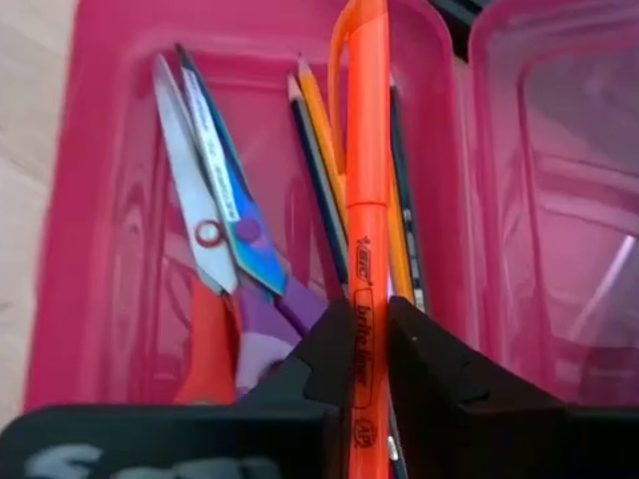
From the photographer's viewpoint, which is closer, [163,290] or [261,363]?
[261,363]

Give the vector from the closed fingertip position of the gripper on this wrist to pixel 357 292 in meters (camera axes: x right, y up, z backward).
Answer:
(-0.003, 0.007, 0.012)

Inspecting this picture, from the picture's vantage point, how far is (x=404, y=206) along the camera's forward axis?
0.582 ft

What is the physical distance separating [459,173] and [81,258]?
14.7cm

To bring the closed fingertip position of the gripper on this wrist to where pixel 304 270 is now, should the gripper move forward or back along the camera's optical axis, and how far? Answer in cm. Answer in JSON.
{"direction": "forward", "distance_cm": 6.7}

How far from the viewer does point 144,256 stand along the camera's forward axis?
0.562 ft

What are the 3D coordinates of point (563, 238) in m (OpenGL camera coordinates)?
(0.115, 0.000, -0.201)

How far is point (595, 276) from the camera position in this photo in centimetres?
20.0

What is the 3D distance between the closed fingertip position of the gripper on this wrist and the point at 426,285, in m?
0.071

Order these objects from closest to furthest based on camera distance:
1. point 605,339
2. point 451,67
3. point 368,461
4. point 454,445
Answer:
point 454,445 → point 368,461 → point 451,67 → point 605,339

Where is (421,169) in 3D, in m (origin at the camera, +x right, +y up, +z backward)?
(0.043, 0.029, -0.182)

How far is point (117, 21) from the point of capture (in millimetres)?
160

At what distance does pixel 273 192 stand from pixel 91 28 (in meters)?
0.087

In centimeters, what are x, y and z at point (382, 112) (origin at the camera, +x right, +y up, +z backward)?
(1.5, 3.0, -10.2)

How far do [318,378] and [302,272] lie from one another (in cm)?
11.1

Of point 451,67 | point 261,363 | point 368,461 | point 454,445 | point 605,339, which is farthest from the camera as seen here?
point 605,339

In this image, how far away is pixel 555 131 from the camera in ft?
0.687

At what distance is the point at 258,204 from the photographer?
179mm

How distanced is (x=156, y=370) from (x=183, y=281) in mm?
35

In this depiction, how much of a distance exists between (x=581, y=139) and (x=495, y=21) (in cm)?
8.0

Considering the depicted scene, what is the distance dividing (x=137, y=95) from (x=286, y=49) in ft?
0.218

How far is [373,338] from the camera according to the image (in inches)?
3.72

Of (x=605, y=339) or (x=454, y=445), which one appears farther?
(x=605, y=339)

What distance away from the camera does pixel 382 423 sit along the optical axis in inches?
3.68

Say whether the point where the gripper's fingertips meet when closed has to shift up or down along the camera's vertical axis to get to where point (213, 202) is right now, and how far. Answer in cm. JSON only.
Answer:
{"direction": "up", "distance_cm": 3.3}

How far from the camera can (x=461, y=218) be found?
0.165 m
